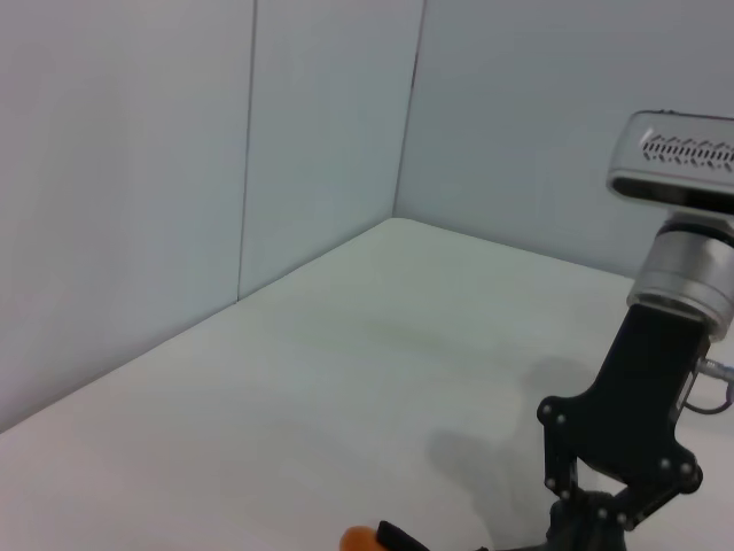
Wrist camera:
Distance of the spot at column 255, row 520 from the lens, in millimetres?
Answer:
434 mm.
depth of the spot at column 174, row 175
Give it in millimetres.
Answer:
559 mm.
Check whether the distance from the camera to the spot at column 273, row 165 is below 300 mm. Write 1 for yes and 0 for no.
Answer:
0
